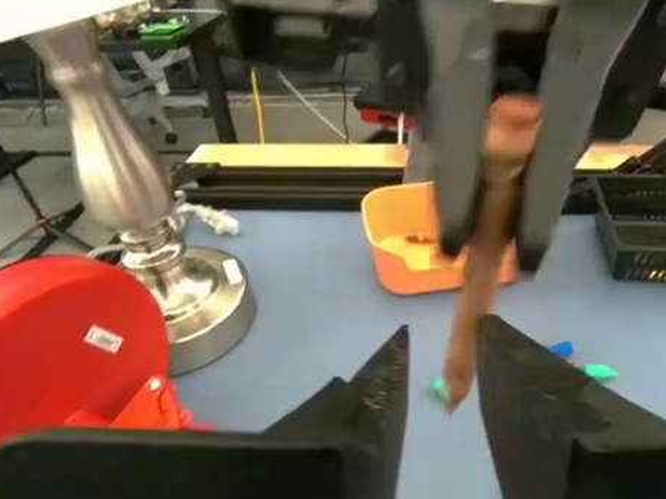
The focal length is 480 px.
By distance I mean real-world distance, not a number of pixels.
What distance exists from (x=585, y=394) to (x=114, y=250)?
1.494ft

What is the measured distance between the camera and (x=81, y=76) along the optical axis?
0.977ft

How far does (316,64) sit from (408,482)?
25.1cm

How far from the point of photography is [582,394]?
0.213 ft

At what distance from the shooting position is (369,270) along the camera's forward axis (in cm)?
46.0

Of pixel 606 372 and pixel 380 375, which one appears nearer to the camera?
pixel 380 375

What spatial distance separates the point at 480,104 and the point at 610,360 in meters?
0.328

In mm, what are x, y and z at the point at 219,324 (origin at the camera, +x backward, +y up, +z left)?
(-384, -58, 87)

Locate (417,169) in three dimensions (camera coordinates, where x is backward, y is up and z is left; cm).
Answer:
(-58.5, 10.0, -10.5)

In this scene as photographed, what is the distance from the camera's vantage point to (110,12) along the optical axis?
19.3cm

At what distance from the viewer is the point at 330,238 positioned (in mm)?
509

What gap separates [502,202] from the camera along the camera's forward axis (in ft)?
0.322

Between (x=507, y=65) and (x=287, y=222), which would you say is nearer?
(x=507, y=65)

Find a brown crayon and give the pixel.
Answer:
(479, 245)

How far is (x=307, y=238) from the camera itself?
0.514m

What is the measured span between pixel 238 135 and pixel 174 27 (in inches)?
30.67

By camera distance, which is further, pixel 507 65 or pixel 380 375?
pixel 507 65

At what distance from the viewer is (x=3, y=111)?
133.23 inches
